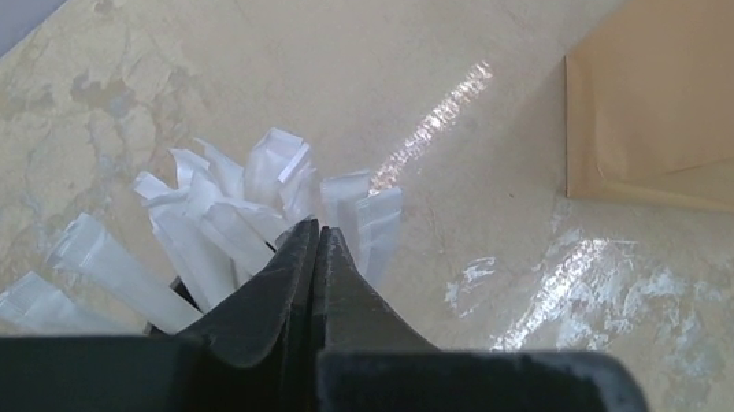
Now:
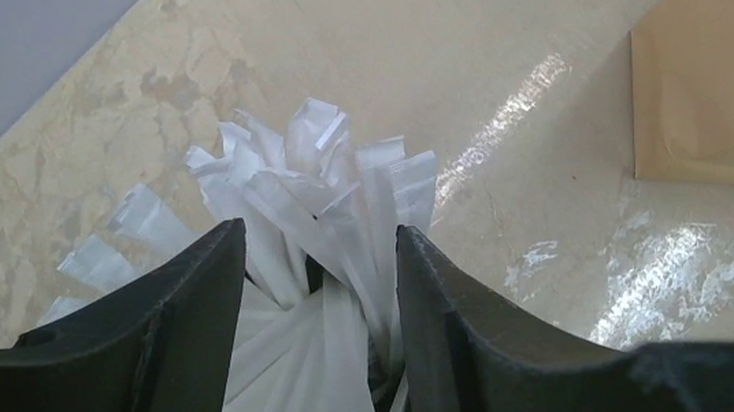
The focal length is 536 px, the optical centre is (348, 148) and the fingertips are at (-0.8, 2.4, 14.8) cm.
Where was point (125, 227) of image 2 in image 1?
[65, 261]
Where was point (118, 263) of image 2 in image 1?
[57, 300]
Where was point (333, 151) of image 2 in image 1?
[297, 184]
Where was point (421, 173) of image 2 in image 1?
[386, 207]
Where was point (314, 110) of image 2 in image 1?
[277, 141]
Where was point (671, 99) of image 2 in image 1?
[604, 125]
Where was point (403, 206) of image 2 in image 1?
[366, 240]
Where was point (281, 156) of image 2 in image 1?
[239, 186]
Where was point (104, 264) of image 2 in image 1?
[42, 303]
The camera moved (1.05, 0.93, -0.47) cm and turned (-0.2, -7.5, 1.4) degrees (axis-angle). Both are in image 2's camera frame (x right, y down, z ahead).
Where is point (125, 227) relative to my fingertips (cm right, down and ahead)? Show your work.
In image 1: (65, 261)
Lens distortion: small
With the camera's turn undone = (65, 261) rotated by (0.2, 7.5, -1.4) degrees = (152, 258)
Parallax in y = 258 − 227 = 31 px
Pixels from centre = 258 − 148 = 110 px
Depth = (focal length × move down − pixels from centre × move ahead) / parallax = (536 × 0.93 − 110 × (-0.47)) / 31 = (498.48 − (-51.7)) / 31 = 550.18 / 31 = 17.7 cm
Right of the camera = (x − centre x) × depth / focal length = (125 − 348) × 17.7 / 536 = -7.4 cm
Down from the camera = (y − centre y) × depth / focal length = (227 − 148) × 17.7 / 536 = 2.6 cm
From the fingertips = (right, down, depth) − fingertips = (-7.4, 2.6, 17.7) − (-0.8, 2.4, 14.8) = (-6.6, 0.2, 2.9) cm
Would the fingertips close on that exact spot? no
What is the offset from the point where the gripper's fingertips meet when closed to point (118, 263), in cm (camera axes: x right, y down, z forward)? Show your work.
In image 1: (57, 300)
Lens distortion: small
With the camera's turn undone = (57, 300) rotated by (0.2, 7.5, -1.4) degrees = (146, 295)
Parallax in y = 295 − 263 = 32 px
Pixels from centre = 295 − 148 = 147 px
Depth = (focal length × move down − pixels from centre × move ahead) / parallax = (536 × 0.93 − 147 × (-0.47)) / 32 = (498.48 − (-69.09)) / 32 = 567.57 / 32 = 17.7 cm
Right of the camera = (x − centre x) × depth / focal length = (118 − 348) × 17.7 / 536 = -7.6 cm
Down from the camera = (y − centre y) × depth / focal length = (263 − 148) × 17.7 / 536 = 3.8 cm
From the fingertips = (right, down, depth) − fingertips = (-7.6, 3.8, 17.7) − (-0.8, 2.4, 14.8) = (-6.8, 1.4, 2.9) cm
Would the fingertips close on that exact spot? no
